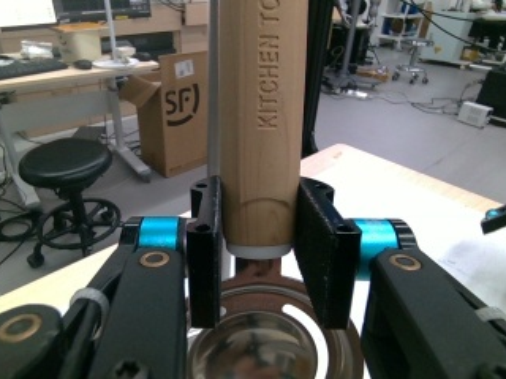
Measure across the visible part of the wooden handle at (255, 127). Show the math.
Real size ≈ 2.2 cm
Edges: (218, 126), (300, 130)
Size in pixels = √((300 - 218)² + (130 - 126)²) = 82 px
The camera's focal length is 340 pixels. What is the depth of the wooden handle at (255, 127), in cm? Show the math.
Distance from the camera = focal length · real size / size in pixels = 340 · 2.2 / 82 = 9.1 cm
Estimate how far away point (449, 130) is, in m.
2.838
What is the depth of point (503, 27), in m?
3.500
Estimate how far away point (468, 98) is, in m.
3.258
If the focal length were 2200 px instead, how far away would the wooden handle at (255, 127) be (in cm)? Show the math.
Distance from the camera = focal length · real size / size in pixels = 2200 · 2.2 / 82 = 59.0 cm
